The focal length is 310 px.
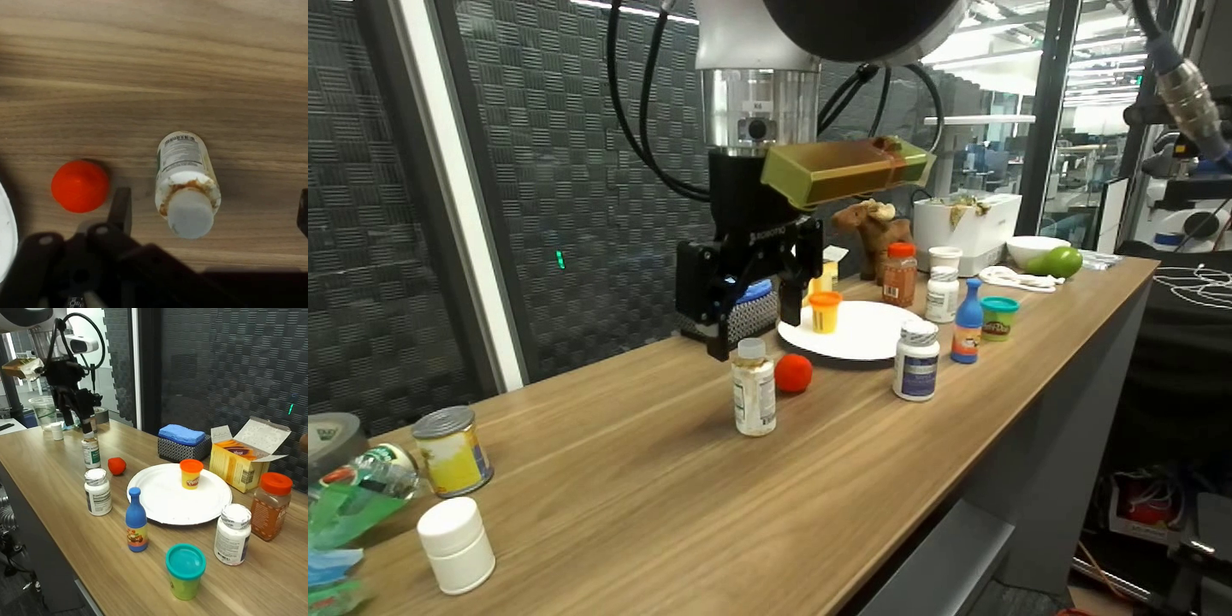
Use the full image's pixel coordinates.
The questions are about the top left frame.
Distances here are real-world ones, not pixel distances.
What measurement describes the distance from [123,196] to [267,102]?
15.6 centimetres

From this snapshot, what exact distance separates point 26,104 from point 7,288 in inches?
7.65

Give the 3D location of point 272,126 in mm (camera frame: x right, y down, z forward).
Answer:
(96, -22, 253)

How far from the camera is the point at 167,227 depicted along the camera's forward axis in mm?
297

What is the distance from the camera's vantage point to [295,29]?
0.730ft

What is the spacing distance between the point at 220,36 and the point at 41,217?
0.224 m

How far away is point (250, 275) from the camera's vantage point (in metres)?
0.094

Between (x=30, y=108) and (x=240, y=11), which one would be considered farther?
(x=30, y=108)

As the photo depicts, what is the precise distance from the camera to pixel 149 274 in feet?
0.279

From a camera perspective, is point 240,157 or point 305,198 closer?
point 305,198

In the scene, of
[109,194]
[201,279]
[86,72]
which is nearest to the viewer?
[201,279]

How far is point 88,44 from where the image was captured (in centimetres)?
23.3

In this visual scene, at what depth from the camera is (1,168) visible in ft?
0.910

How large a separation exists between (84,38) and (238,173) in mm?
165

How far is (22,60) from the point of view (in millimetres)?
240

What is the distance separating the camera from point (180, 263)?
9.0cm

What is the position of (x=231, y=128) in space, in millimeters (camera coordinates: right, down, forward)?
(62, -21, 255)

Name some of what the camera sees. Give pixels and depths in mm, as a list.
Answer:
- plushie (79, 186): 232 mm
- bottle (182, 158): 207 mm
